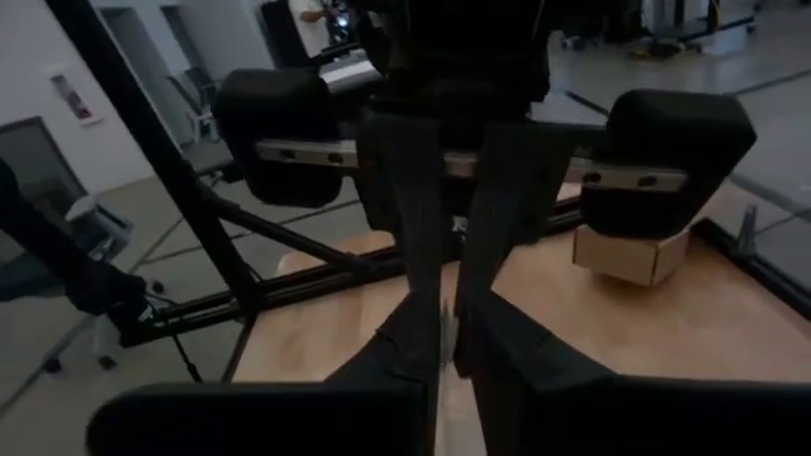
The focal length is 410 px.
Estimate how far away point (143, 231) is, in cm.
352.9
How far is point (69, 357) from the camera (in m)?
2.082
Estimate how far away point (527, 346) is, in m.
0.068
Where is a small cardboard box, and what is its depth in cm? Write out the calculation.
Position in the image: (640, 260)
Opposite edges: (573, 254), (683, 258)
Apparent size = sqrt((683 - 573)^2 + (258 - 254)^2) = 110 px
Real size ≈ 13.5 cm
Distance = focal length * real size / apparent size = 410 * 13.5 / 110 = 50.3 cm
